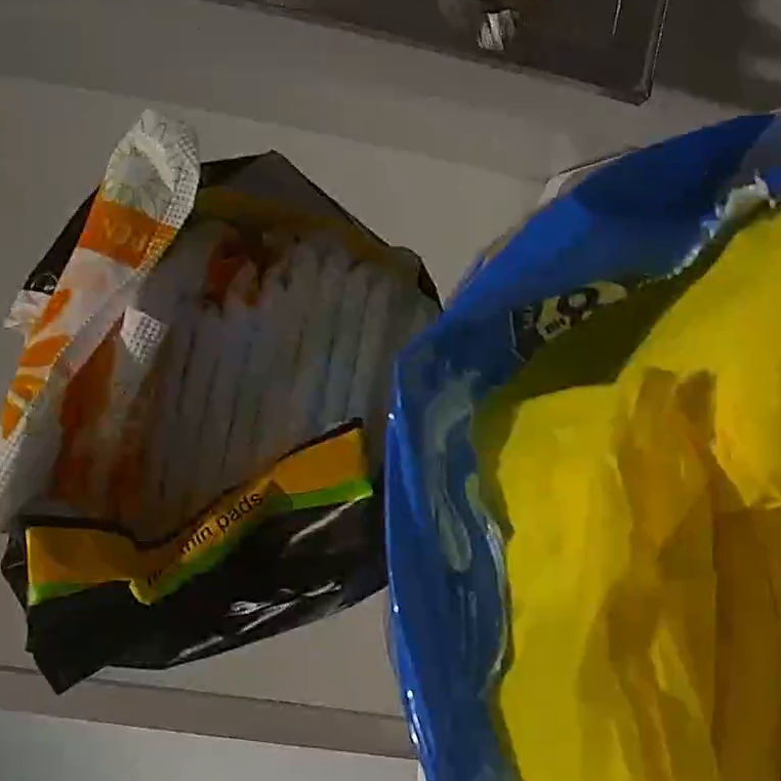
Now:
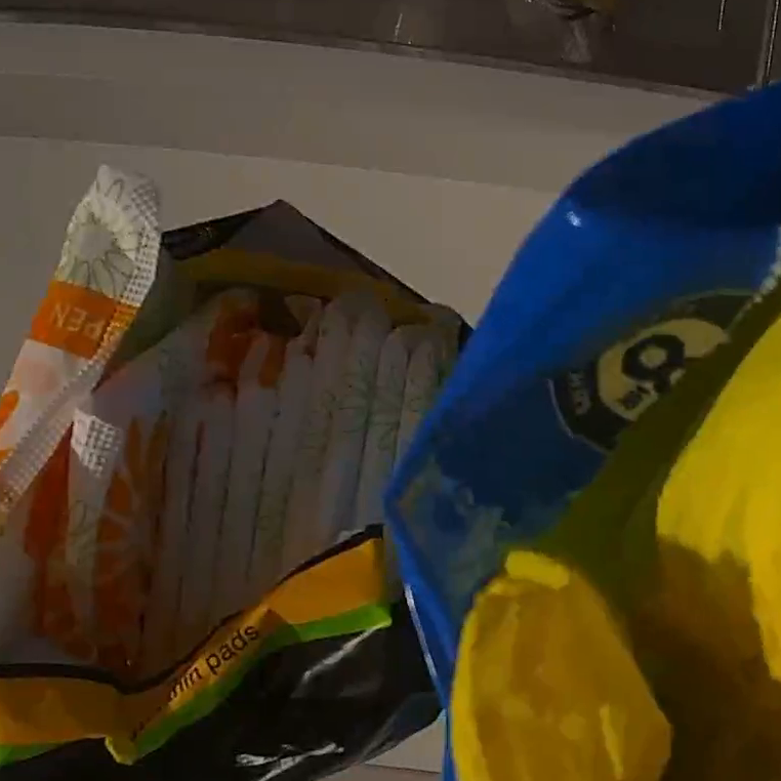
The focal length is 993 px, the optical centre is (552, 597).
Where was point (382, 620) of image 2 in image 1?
[365, 491]
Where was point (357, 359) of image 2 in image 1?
[326, 288]
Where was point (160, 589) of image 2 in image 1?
[158, 470]
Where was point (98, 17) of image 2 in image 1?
out of view
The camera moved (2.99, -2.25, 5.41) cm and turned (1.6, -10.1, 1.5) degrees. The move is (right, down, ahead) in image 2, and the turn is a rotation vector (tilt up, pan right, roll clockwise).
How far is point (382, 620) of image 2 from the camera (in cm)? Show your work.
Match in image 1: (365, 491)
Lens distortion: small
With the camera's turn undone = (365, 491) rotated by (-1.6, 10.1, -1.5) degrees = (540, 523)
Shift in x = 540 - 382 = 158 px
Pixels from centre = 540 - 552 = -12 px
Depth = (focal length * move right - pixels from centre * move ahead) / shift = (993 * 2.99 - (-12) * 5.41) / 158 = (2969.07 - (-64.92)) / 158 = 3033.99 / 158 = 19.2 cm
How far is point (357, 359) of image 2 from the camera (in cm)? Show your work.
Match in image 1: (326, 288)
Lens distortion: small
With the camera's turn undone = (326, 288) rotated by (-1.6, 10.1, -1.5) degrees = (499, 329)
Shift in x = 499 - 357 = 142 px
Pixels from centre = 499 - 552 = -53 px
Depth = (focal length * move right - pixels from centre * move ahead) / shift = (993 * 2.99 - (-53) * 5.41) / 142 = (2969.07 - (-286.73)) / 142 = 3255.8 / 142 = 22.9 cm
